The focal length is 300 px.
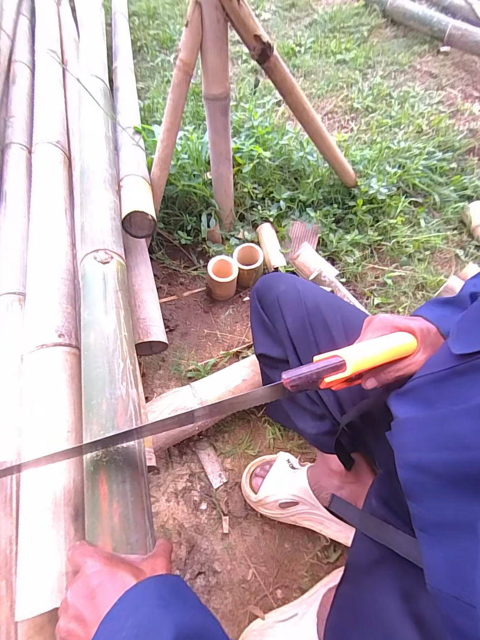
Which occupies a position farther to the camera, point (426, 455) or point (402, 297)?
point (402, 297)

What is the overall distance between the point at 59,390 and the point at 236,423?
36.3cm

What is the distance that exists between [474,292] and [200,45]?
0.61 meters

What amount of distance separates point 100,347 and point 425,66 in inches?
63.74

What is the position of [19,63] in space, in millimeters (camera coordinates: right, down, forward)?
(-804, -934, 1090)

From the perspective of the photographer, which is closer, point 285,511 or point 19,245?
point 285,511

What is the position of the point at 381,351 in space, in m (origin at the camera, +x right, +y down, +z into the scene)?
(0.148, 0.033, 0.314)

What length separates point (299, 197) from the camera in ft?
3.01

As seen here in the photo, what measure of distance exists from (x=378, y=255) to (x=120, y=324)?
2.512ft

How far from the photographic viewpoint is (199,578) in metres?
0.51

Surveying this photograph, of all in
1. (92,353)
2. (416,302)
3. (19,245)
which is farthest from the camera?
(416,302)

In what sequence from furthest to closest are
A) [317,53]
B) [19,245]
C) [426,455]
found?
1. [317,53]
2. [19,245]
3. [426,455]

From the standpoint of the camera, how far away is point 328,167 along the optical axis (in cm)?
88.2

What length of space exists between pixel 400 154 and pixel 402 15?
0.91m

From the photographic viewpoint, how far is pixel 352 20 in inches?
51.31

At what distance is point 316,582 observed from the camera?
531 mm

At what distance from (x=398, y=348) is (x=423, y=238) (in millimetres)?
763

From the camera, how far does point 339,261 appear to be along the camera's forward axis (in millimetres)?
860

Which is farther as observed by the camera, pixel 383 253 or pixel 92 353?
pixel 383 253

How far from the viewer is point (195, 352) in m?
0.75

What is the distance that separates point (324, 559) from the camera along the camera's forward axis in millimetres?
548

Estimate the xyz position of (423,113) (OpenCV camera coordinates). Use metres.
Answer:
(0.654, -0.734, 1.064)

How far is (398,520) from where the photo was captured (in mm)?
363
